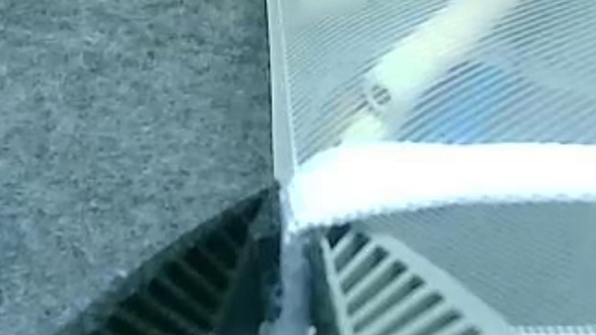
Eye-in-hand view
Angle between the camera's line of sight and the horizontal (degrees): 86 deg
